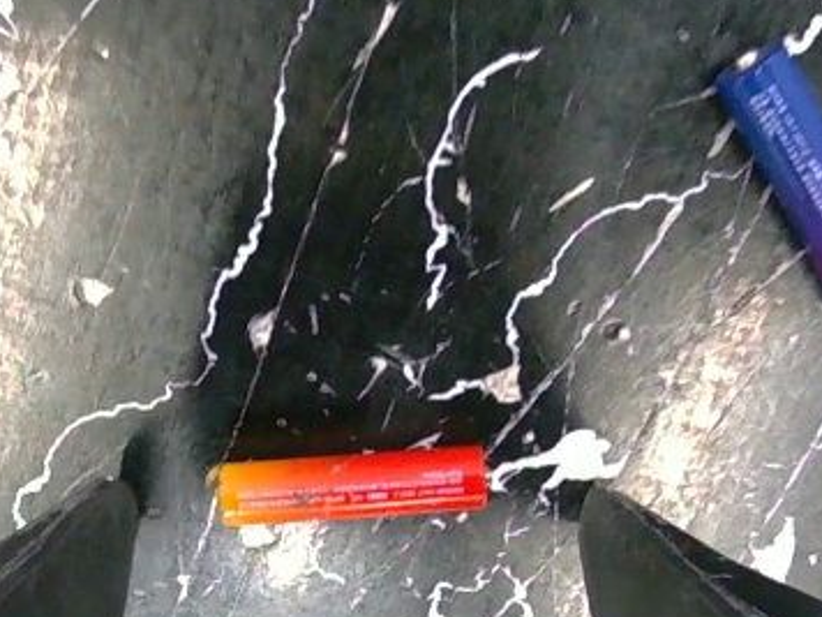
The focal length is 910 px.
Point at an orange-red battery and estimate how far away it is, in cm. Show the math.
Location: (426, 481)
Endpoints: (218, 496), (485, 477)
Span in pixels = √((485 - 218)² + (496 - 477)²) = 268 px
Real span ≈ 4.3 cm
Depth = focal length × real span / span in pixels = 910 × 4.3 / 268 = 14.6 cm
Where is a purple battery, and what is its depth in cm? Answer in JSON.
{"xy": [770, 100], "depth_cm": 12.1}
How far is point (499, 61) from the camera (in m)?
0.129
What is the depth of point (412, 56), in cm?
12.8
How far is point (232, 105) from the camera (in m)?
0.131
